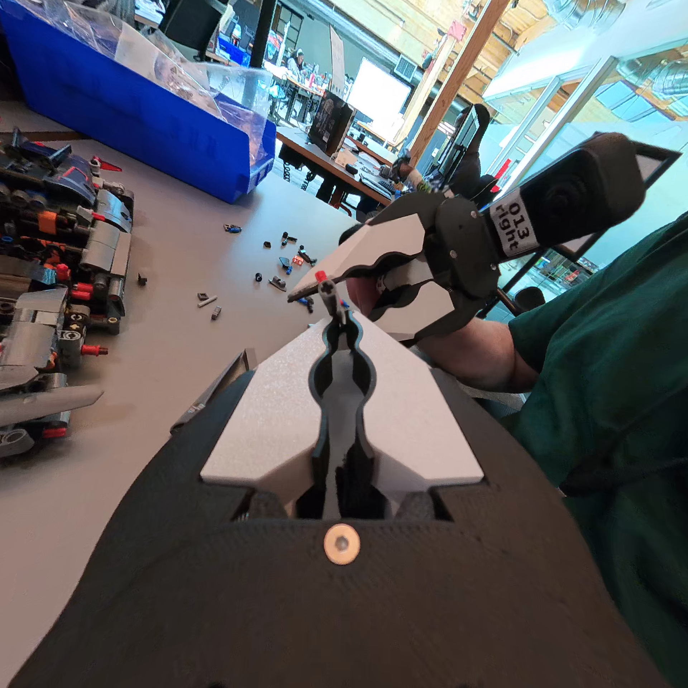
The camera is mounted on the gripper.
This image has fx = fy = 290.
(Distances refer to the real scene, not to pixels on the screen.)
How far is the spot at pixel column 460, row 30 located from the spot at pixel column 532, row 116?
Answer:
about 203.3 cm
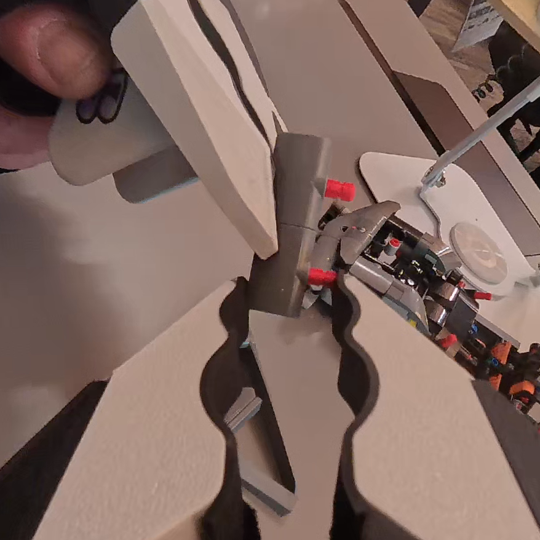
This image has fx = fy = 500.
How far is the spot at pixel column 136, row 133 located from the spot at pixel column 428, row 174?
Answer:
about 33.4 cm
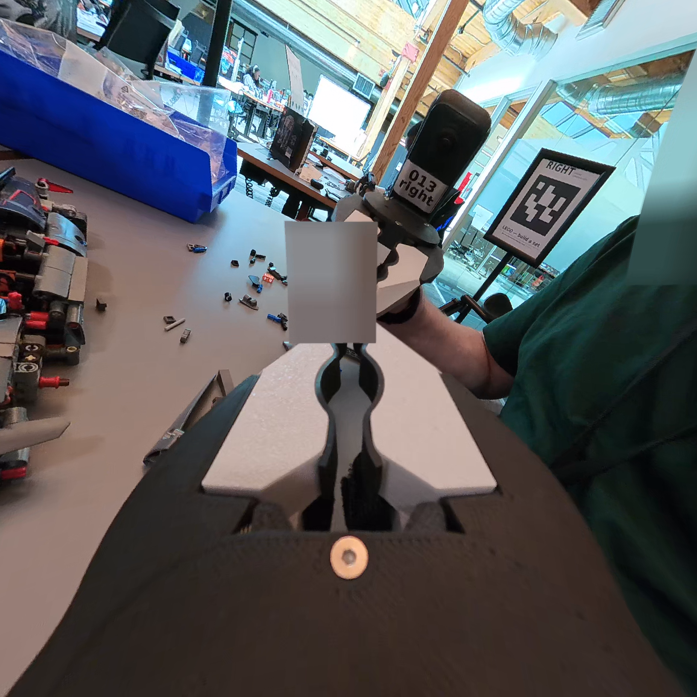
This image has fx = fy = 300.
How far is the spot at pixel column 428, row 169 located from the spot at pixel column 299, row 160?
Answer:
about 174.4 cm
